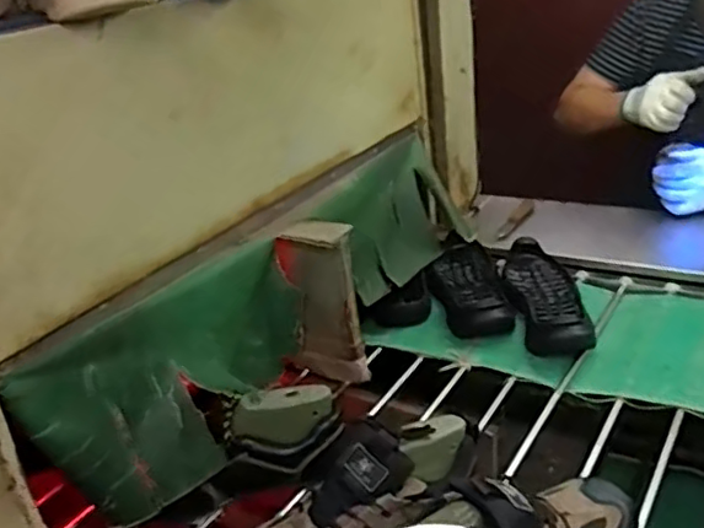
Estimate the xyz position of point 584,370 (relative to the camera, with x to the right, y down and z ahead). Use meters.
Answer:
(0.314, 0.144, 0.959)

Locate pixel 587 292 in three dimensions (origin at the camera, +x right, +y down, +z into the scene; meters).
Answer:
(0.375, 0.046, 1.128)

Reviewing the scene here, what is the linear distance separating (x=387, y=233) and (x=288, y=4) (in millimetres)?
397

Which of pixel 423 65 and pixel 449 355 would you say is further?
pixel 423 65

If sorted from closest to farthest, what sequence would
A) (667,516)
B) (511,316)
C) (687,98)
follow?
(511,316), (667,516), (687,98)

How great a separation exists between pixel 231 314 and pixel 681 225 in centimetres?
86.9

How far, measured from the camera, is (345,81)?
993mm

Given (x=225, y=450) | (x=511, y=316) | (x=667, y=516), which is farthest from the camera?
(x=667, y=516)

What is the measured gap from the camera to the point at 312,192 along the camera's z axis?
976 millimetres

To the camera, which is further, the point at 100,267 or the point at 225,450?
the point at 225,450

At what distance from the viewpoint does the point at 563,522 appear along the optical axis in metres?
0.633

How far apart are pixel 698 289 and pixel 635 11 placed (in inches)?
25.01

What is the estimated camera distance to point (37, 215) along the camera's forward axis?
2.008 ft

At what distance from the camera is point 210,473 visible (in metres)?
0.753

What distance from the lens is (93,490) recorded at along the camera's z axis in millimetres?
723

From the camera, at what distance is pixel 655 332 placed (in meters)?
1.011

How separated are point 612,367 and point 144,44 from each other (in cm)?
70.6

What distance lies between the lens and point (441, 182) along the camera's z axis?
1.255m

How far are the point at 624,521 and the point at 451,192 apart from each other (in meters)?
0.738

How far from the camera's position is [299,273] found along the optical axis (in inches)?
36.42

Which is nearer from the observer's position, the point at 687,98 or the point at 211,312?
the point at 211,312

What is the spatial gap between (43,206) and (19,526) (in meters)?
0.280

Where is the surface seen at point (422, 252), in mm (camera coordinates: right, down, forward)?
(117, -19, 1180)
